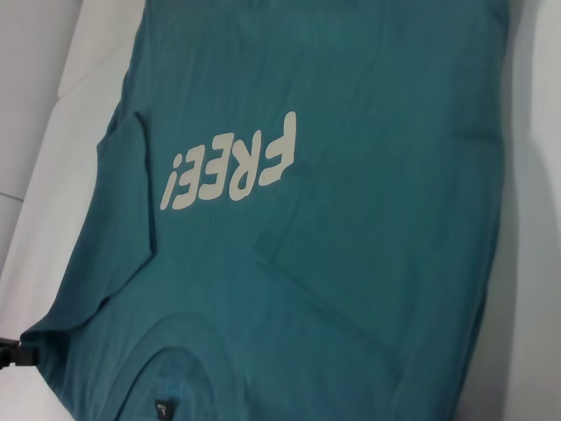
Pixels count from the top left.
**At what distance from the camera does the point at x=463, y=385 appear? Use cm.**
21.2 centimetres

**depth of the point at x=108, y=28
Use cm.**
83.6 centimetres

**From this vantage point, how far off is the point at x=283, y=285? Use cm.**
30.3 centimetres

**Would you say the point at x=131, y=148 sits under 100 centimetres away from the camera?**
yes

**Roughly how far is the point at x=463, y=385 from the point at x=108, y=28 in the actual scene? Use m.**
0.798 metres

